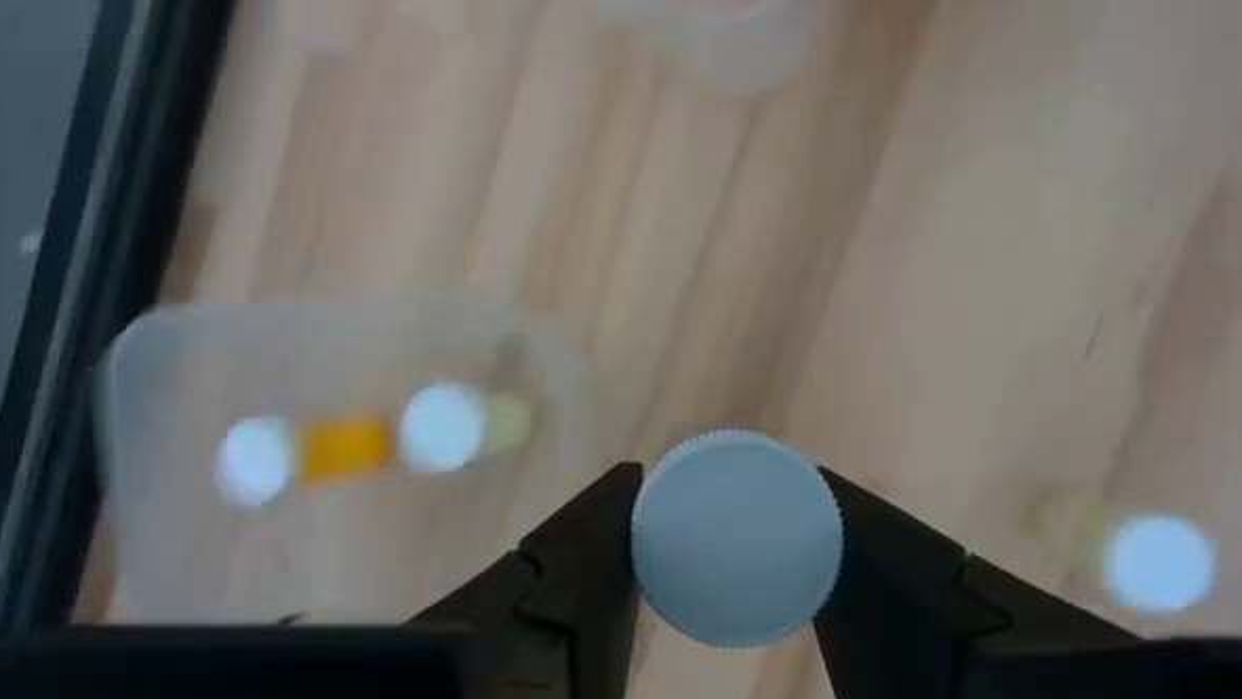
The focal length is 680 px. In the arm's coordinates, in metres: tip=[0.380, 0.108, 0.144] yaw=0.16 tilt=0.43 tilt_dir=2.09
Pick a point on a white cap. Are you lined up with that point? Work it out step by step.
White cap: at (737, 535)
Where the gripper would land: (733, 504)
Offset right in the image ≈ 0.002 m
Offset up in the image ≈ 0.000 m
Image right, in the arm's axes = (cos(yaw), sin(yaw)) = (cos(0.16), sin(0.16)) = (0.987, 0.159)
Image up, in the arm's axes = (-sin(yaw), cos(yaw)) = (-0.159, 0.987)
Move = offset right × image right + offset up × image up = 0.002 × (0.987, 0.159) + 0.000 × (-0.159, 0.987) = (0.002, 0.000) m
Goal = tip + move = (0.380, 0.108) + (0.002, 0.000) = (0.382, 0.108) m
Length of the move = √(0.002² + 0.000²) = 0.002 m
Lined up (within 0.02 m)? 0.002 < 0.02, so yes
